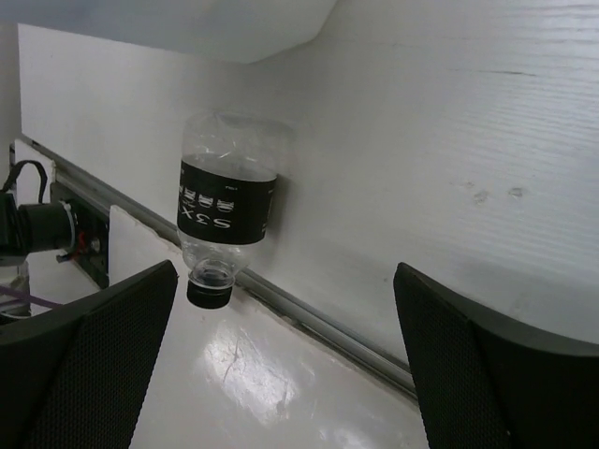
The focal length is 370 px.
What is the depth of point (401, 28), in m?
0.179
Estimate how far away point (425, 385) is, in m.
0.114
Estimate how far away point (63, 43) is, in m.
0.461
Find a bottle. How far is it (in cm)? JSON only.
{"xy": [231, 149], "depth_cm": 21.1}
